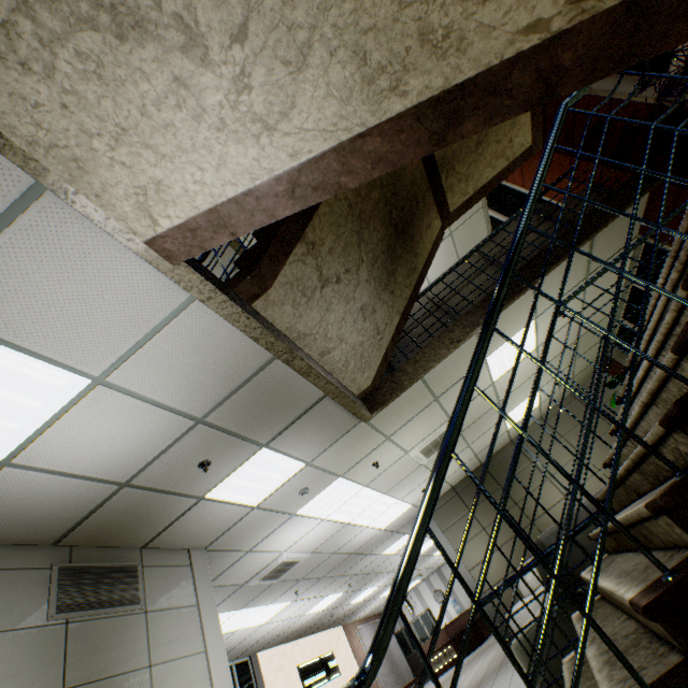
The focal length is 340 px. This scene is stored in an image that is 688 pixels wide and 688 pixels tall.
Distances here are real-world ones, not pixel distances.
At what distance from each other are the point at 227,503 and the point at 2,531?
214 cm

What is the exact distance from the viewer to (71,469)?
2977 mm

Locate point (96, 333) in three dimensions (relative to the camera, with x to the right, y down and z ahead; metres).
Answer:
(-1.71, -0.07, 2.37)

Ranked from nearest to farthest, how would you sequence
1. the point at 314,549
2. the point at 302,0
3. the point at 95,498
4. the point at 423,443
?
the point at 302,0, the point at 95,498, the point at 423,443, the point at 314,549

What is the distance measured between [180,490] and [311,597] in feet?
25.8

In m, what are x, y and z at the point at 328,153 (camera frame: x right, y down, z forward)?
(-0.07, -0.88, 1.59)

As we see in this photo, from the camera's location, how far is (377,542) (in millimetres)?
9281

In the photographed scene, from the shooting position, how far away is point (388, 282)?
4629 millimetres

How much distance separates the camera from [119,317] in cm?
238

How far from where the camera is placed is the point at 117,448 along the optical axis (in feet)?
10.1

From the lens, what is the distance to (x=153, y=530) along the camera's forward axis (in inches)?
161

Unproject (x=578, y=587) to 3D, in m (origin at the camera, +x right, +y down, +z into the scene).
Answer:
(2.17, 2.25, 3.17)

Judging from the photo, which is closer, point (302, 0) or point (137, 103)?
point (302, 0)

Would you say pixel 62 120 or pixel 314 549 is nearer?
pixel 62 120

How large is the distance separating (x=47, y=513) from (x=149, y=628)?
5.58 ft

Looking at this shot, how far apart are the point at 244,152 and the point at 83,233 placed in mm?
1144

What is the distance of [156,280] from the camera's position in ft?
7.66

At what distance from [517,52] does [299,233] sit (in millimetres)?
2207

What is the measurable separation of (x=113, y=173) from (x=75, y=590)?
12.9 ft

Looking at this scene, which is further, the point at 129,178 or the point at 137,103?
the point at 129,178

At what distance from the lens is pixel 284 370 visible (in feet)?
11.4

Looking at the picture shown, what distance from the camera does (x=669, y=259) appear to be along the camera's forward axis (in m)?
2.24

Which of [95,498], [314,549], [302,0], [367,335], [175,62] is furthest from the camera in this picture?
[314,549]
